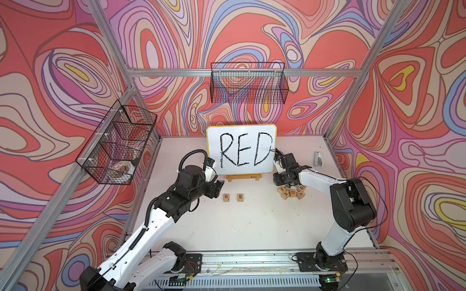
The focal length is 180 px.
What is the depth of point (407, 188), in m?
0.687
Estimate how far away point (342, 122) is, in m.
1.097
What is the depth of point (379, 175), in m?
0.814
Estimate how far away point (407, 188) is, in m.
0.684
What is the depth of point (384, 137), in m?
0.788
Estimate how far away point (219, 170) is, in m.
0.949
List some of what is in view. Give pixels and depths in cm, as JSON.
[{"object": "grey whiteboard eraser", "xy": [318, 157], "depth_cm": 108.4}, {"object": "tape roll in basket", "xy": [126, 166], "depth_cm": 73.9}, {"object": "wooden whiteboard stand", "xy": [229, 177], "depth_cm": 96.7}, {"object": "aluminium rail at front", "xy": [357, 262], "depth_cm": 66.6}, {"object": "whiteboard with yellow rim", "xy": [235, 149], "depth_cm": 91.4}]
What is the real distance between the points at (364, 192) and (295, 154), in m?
0.623
